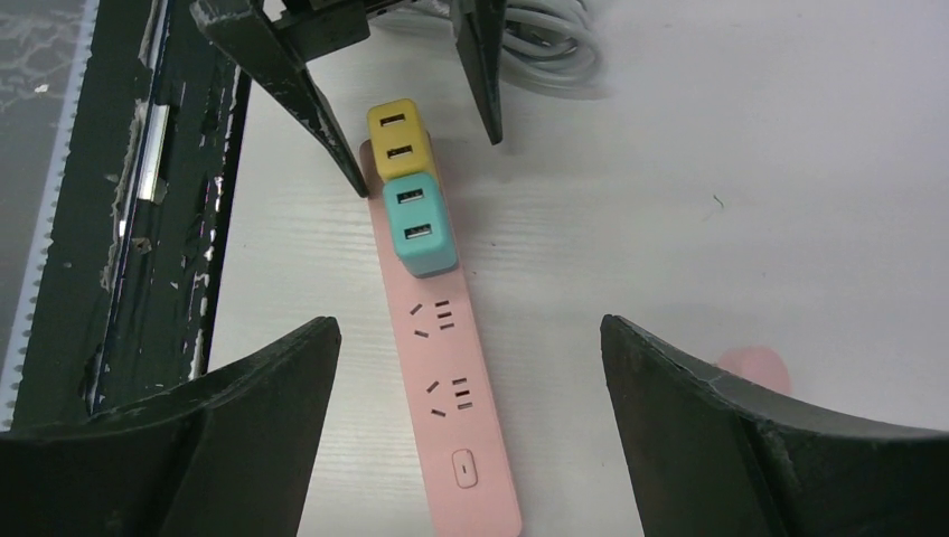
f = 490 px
Q1. Give me the width of the teal charger, please. I need it in centimeters.
A1. about 2.7 centimeters

Q2. Give me the width of the plug located at (403, 157), please. I need it in centimeters.
A2. about 2.8 centimeters

Q3. What's the end-to-end length of the teal charger? I need it in centimeters.
A3. about 5.2 centimeters

Q4. How far is the plug located at (403, 157) located from the teal charger located at (423, 239)? I need it in centimeters.
A4. about 4.4 centimeters

